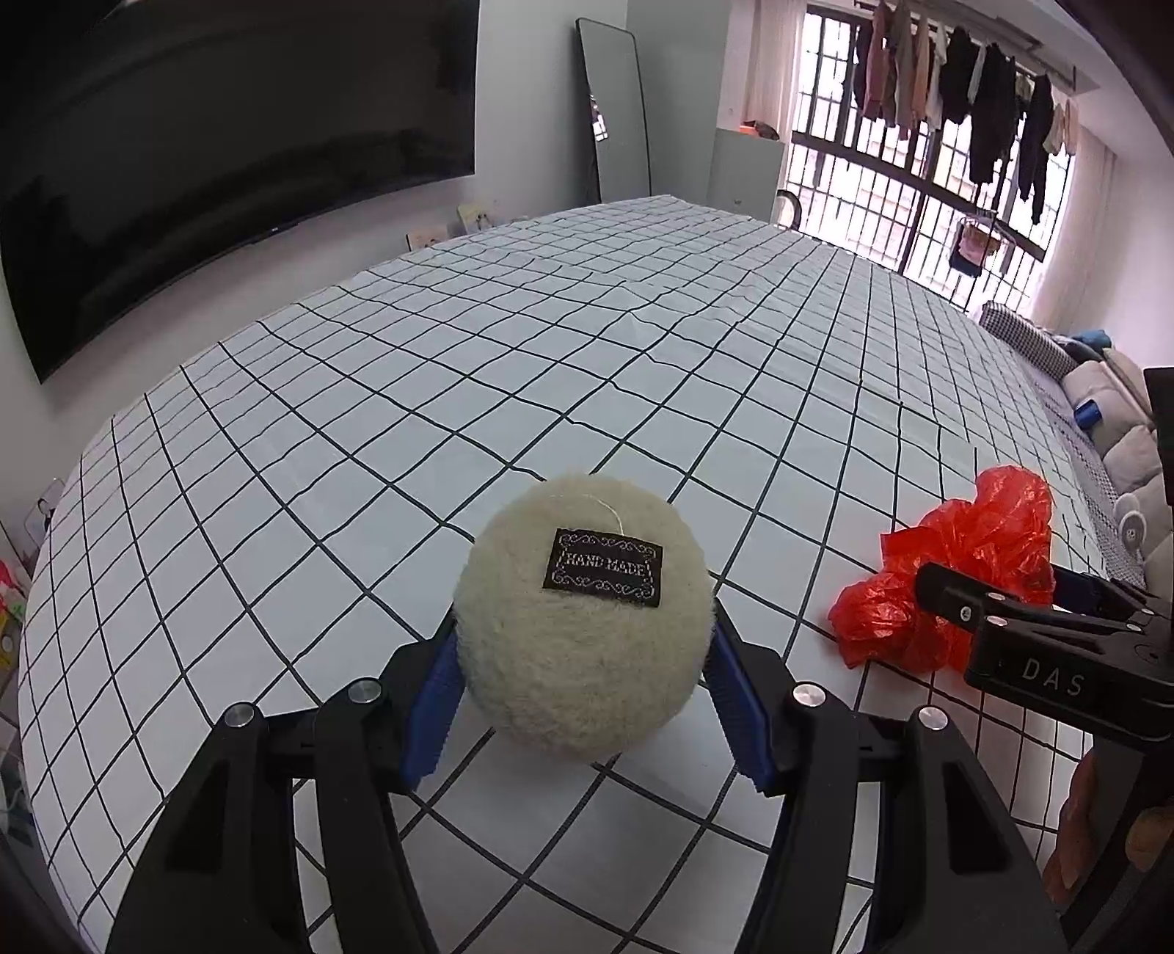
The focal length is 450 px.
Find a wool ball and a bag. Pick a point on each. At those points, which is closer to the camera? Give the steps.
Wool ball: pixel (577, 674), depth ≈ 8.5 cm
Bag: pixel (899, 637), depth ≈ 14.0 cm
Compare the depths: 8.5 < 14.0
Closer to the camera: wool ball
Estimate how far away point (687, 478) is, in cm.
22.5
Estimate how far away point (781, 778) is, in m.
0.061
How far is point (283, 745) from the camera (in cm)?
5.9
